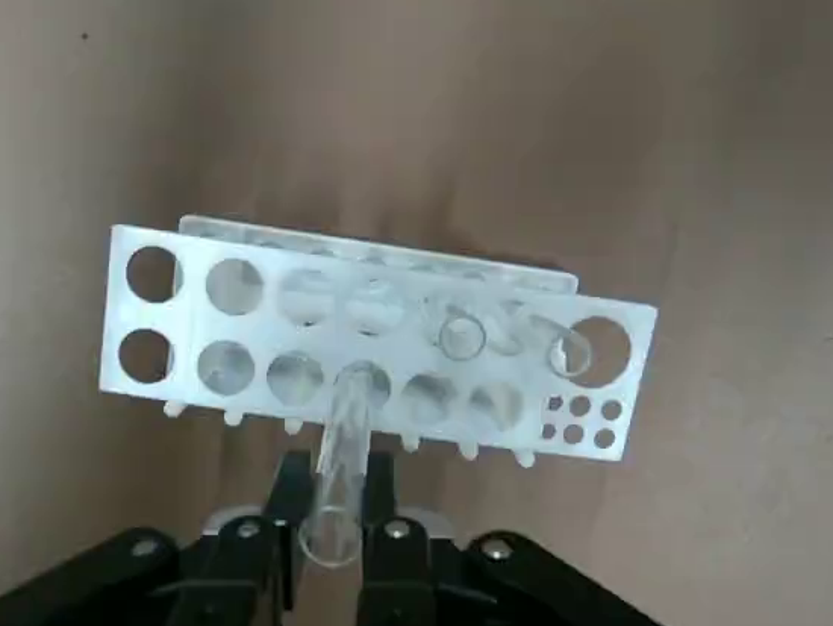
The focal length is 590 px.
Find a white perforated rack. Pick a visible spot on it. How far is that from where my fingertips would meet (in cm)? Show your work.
Where the fingertips would meet: pixel (341, 483), depth ≈ 15.6 cm
White perforated rack: pixel (264, 323), depth ≈ 23.3 cm
Forward = object depth - fingertip depth = 23.3 - 15.6 = 7.7 cm
Right of the fingertips ≈ -3.5 cm
Down from the fingertips ≈ -3.9 cm
Total distance = √(forward² + right² + down²) = √(7.7² + (-3.5)² + (-3.9)²) = 9.3 cm
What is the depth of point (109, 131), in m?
0.313
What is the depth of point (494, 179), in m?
0.321
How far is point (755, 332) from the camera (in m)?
0.340
